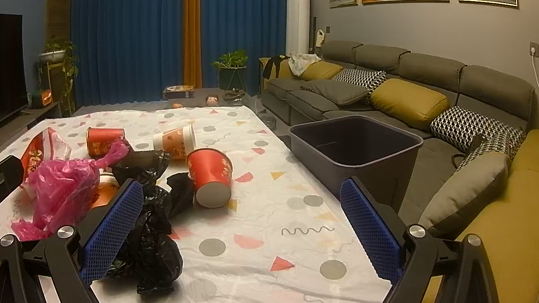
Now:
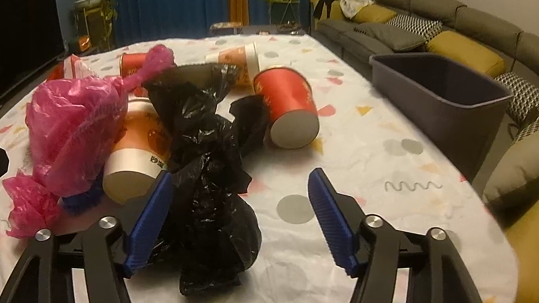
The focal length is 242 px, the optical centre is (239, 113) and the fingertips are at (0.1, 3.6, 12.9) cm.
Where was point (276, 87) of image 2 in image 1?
[200, 164]
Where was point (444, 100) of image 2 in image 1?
[338, 164]
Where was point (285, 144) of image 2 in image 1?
[208, 205]
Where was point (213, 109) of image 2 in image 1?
[153, 183]
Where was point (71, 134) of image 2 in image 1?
[66, 197]
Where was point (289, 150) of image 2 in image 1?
[211, 209]
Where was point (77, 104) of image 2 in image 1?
[68, 178]
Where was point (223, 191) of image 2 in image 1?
[158, 232]
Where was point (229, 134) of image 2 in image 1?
[159, 201]
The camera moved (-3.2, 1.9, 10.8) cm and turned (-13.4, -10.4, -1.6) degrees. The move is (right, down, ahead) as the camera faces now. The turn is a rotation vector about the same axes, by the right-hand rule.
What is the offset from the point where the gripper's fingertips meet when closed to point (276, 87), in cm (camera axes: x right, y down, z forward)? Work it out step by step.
Same point in image 1: (200, 164)
Lens distortion: small
With the camera's turn undone = (200, 164) rotated by (13.4, 10.4, 1.6) degrees = (244, 106)
Shift in x = 244 - 276 = -32 px
Pixels from centre = 244 - 239 = 5 px
Depth = (focal length * move right - pixels from centre * move ahead) / shift = (242 * (-3.2) - 5 * 10.8) / (-32) = (-774.4 - 54) / (-32) = -828.4 / (-32) = 25.9 cm
Right of the camera = (x - centre x) * depth / focal length = (276 - 239) * 25.9 / 242 = 4.0 cm
Down from the camera = (y - centre y) * depth / focal length = (87 - 113) * 25.9 / 242 = -2.8 cm
From the fingertips = (right, down, depth) - fingertips = (4.0, -2.8, 25.9) - (0.1, 3.6, 12.9) = (3.9, -6.4, 13.0) cm
Would closing now pinch that exact spot? no
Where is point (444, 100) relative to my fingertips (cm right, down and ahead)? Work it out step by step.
Same point in image 1: (338, 164)
Lens distortion: too large to triangulate
Depth ≈ 20.0 cm
Right of the camera ≈ 23.2 cm
Down from the camera ≈ -1.5 cm
From the fingertips = (right, down, depth) - fingertips = (23.2, -1.5, 20.0) - (0.1, 3.6, 12.9) = (23.1, -5.1, 7.1) cm
Would closing now pinch that exact spot? no
